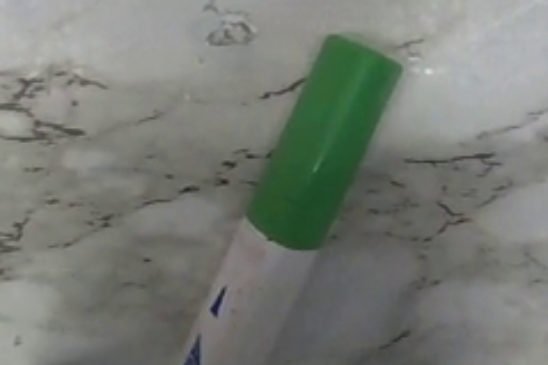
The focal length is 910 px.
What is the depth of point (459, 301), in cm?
14.6
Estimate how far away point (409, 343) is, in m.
0.149
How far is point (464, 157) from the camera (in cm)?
14.0
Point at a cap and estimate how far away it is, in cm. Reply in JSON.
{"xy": [317, 154], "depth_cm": 13.1}
